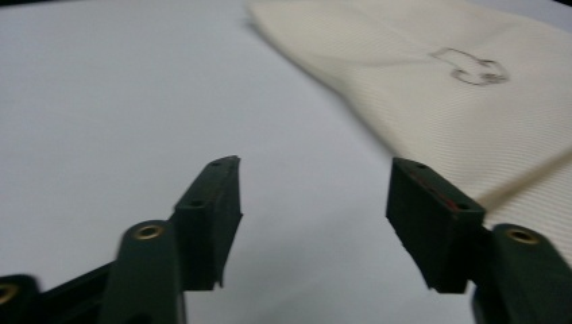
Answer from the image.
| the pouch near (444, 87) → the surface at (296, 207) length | 18.5 cm |
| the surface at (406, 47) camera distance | 30.2 cm |
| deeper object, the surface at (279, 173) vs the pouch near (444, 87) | the pouch near (444, 87) |
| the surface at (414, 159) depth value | 19.5 cm |
